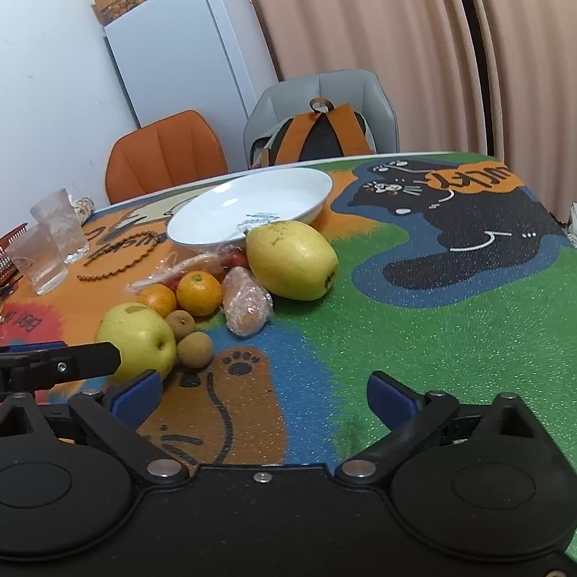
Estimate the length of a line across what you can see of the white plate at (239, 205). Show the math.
Physical size ≈ 20.3 cm
Opposite edges: (166, 232), (332, 183)
Apparent size = √((332 - 166)² + (232 - 183)²) = 173 px
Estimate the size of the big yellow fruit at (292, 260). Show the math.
Physical size ≈ 7.1 cm
Opposite edges: (248, 260), (338, 260)
Apparent size = 338 - 248 = 90 px
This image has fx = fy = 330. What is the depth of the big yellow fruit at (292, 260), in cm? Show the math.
Distance = focal length · physical size / apparent size = 330 · 7.1 / 90 = 26.0 cm
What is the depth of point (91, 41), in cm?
94.4
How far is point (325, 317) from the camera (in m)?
0.249
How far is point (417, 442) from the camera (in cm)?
6.5
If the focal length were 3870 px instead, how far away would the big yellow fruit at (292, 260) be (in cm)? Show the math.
Distance = focal length · physical size / apparent size = 3870 · 7.1 / 90 = 305.3 cm
